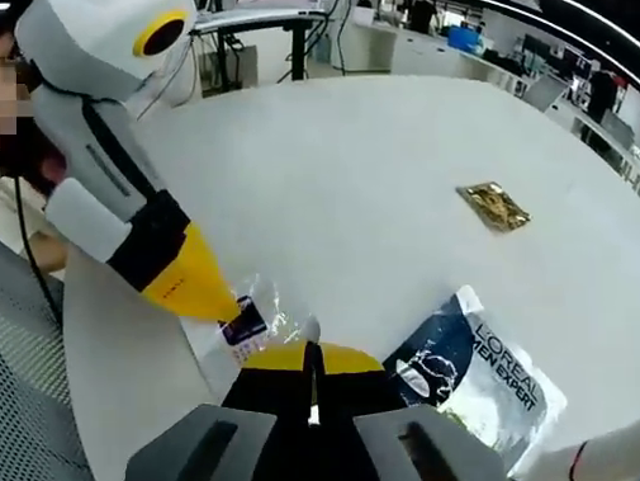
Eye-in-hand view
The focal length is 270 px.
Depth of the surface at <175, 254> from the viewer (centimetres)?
9 centimetres.
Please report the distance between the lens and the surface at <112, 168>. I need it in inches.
The depth is 3 inches.
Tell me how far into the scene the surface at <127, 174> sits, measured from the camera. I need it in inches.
Depth: 4 inches.
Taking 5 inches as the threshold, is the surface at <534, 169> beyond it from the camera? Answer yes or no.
yes
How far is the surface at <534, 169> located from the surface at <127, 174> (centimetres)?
Around 45 centimetres, point to point.
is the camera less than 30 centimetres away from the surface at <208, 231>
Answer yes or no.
yes
